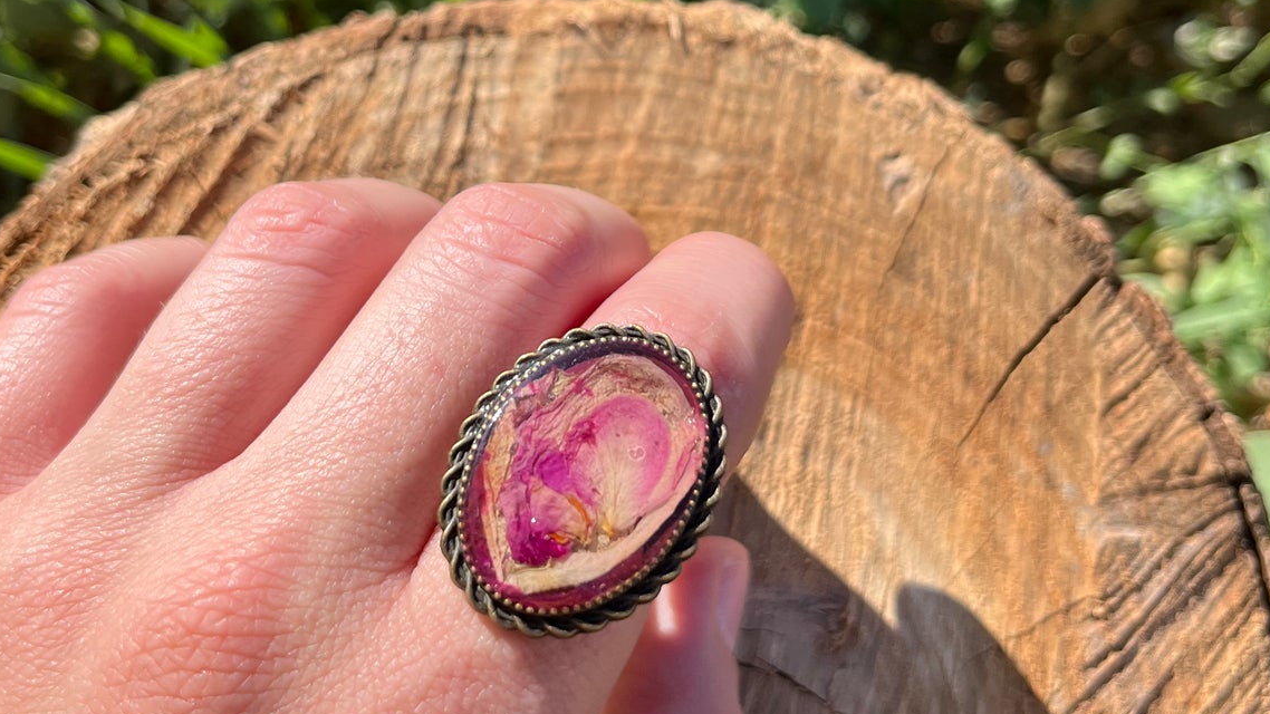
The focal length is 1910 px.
I'd like to know the distance between the point at (x=818, y=345) and the ring at (x=584, y=480). Tell me briefly. -> Around 5.5 centimetres, point to point.
How far apart are the point at (x=843, y=249) and the point at (x=770, y=501) in real space, point to point? Tell me briefly. -> About 2.9 centimetres.
What distance is the ring at (x=584, y=480) from the camera at? Tell me briefly. -> 16.1 centimetres.
what is distance of the point at (x=893, y=156) to the camera
Tell me briefly. -> It's 21.4 centimetres away.
